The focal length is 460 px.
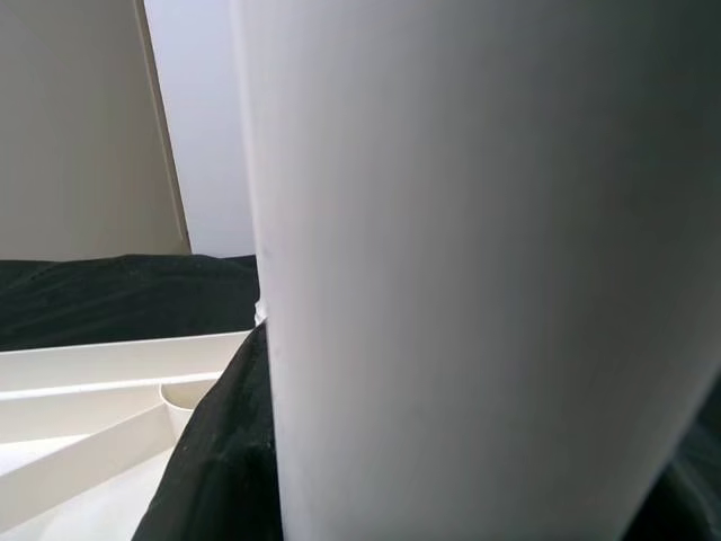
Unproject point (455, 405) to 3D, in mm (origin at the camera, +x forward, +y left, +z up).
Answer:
(61, -13, -19)

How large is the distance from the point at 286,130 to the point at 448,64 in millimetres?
21

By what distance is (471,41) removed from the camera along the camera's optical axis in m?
0.048

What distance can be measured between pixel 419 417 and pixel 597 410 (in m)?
0.024

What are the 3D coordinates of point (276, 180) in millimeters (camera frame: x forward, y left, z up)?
(61, 11, 11)

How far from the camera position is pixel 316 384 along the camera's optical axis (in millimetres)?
66

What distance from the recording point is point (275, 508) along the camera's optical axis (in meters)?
0.065

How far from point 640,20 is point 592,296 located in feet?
0.098

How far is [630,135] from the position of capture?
4.9 centimetres

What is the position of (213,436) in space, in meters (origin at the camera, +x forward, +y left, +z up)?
(0.063, 0.020, -0.024)

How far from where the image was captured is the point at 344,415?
0.213 ft

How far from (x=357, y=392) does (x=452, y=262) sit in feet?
0.076

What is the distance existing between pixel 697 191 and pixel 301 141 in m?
0.047

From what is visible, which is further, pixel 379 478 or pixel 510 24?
pixel 379 478

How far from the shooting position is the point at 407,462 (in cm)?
6.5

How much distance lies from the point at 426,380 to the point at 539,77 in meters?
0.039

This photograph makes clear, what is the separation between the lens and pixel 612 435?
0.064 metres

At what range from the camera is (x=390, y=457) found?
0.215 feet

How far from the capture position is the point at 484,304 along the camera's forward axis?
56 mm
